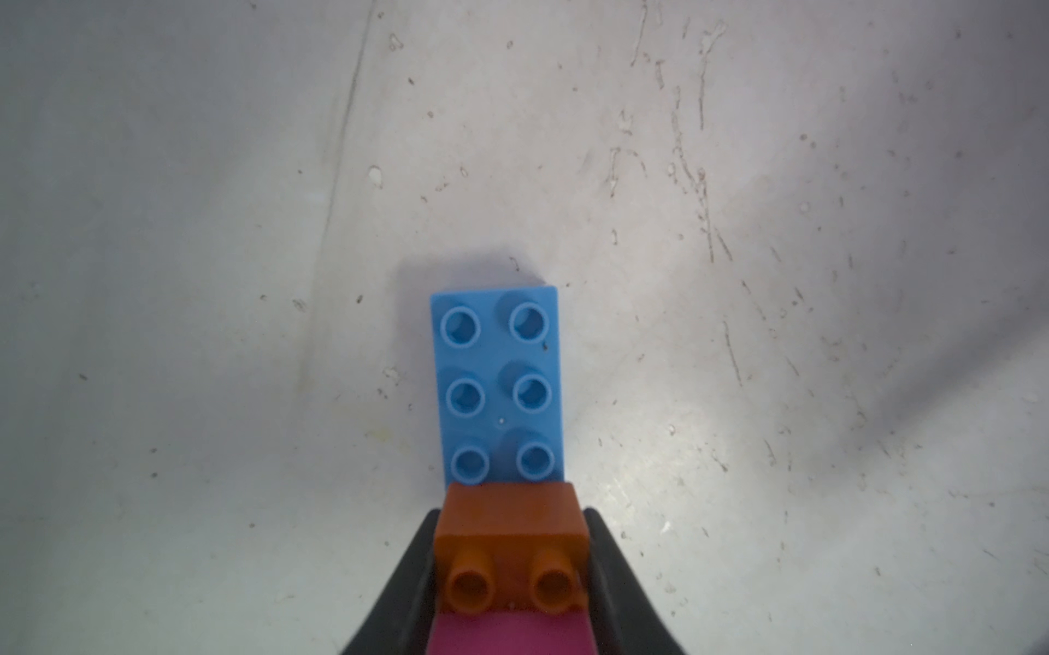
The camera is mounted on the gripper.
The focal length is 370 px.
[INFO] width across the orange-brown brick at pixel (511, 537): 3 cm.
